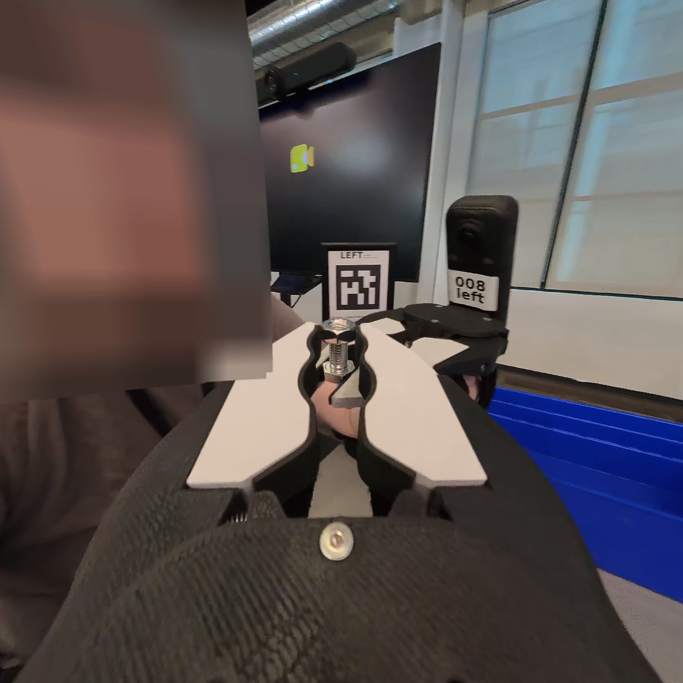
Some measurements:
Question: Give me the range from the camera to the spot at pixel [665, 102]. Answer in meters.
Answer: 1.87m

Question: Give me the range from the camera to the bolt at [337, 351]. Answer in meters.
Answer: 0.15m

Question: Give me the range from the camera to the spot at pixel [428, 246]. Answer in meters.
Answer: 2.58m

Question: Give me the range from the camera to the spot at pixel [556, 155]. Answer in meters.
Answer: 2.20m

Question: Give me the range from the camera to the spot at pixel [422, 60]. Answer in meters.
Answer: 1.20m

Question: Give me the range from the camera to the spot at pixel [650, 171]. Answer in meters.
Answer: 1.97m

